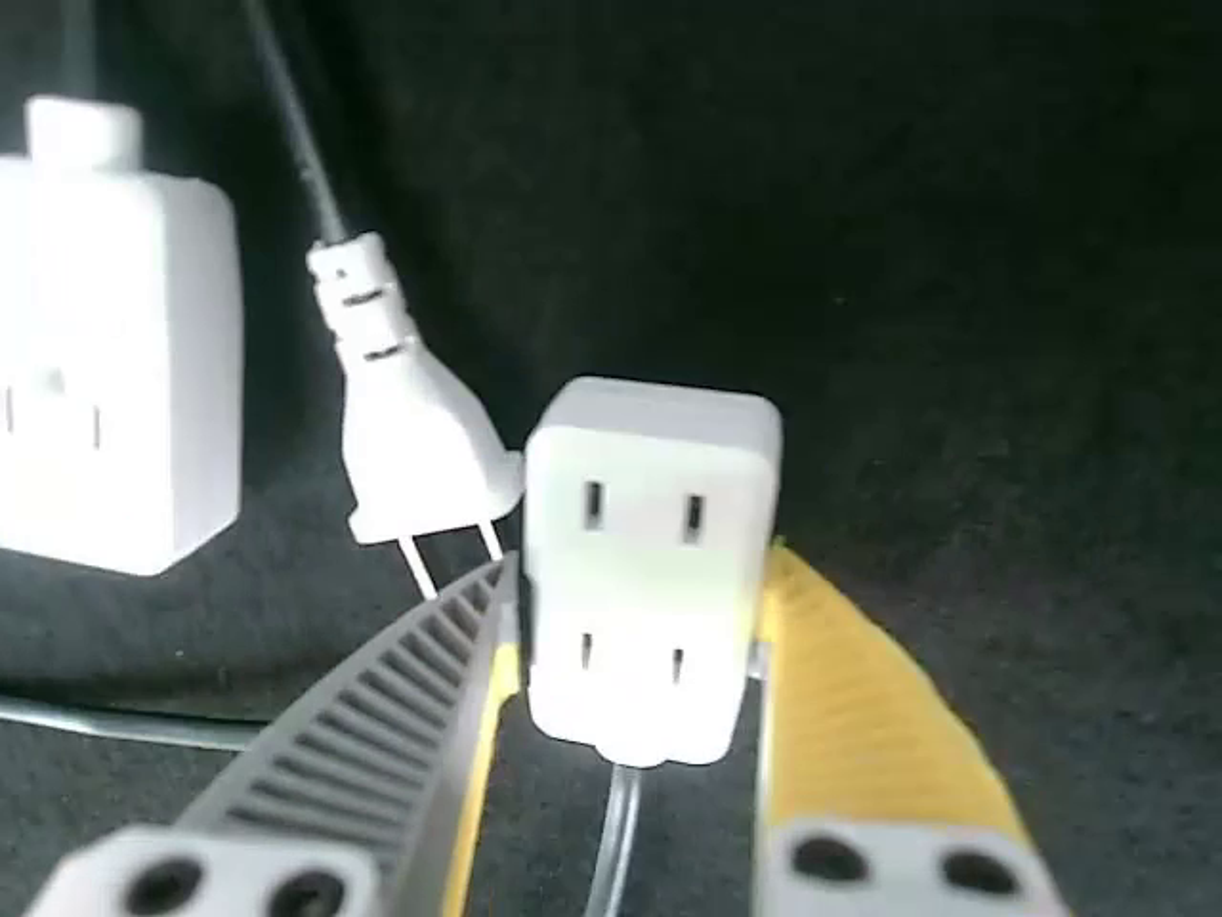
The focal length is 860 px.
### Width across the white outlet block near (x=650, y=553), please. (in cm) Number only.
3.3

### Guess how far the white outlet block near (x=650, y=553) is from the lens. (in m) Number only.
0.117

